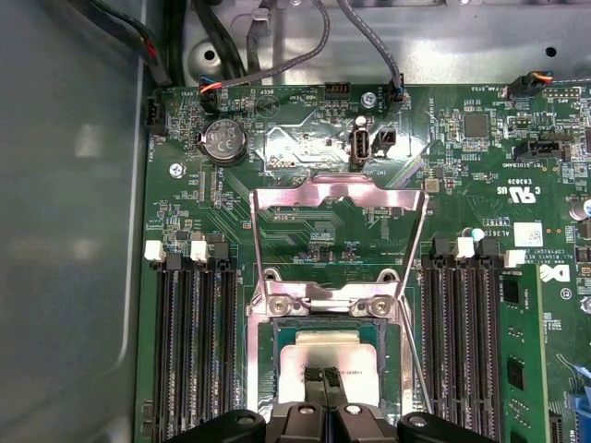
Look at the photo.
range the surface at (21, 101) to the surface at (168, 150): 7.7 centimetres.
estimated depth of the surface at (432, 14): 19.8 centimetres.
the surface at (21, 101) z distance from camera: 10.7 centimetres.
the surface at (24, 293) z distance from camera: 10.8 centimetres.
